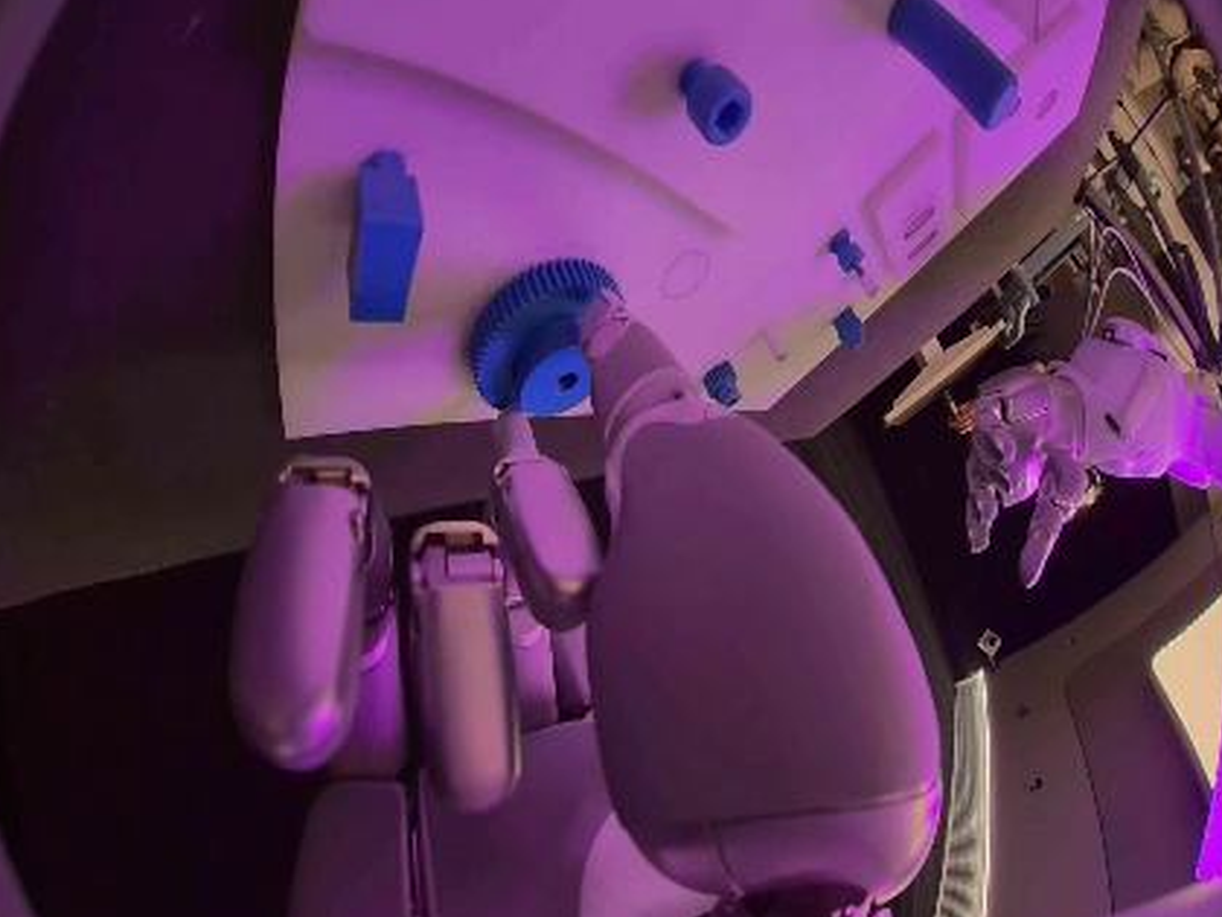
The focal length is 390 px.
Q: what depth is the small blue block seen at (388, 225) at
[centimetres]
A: From the viewpoint of this photo, the small blue block seen at (388, 225) is 5.7 cm away.
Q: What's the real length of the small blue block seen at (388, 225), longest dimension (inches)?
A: At full length, the small blue block seen at (388, 225) measures close to 1.2 in.
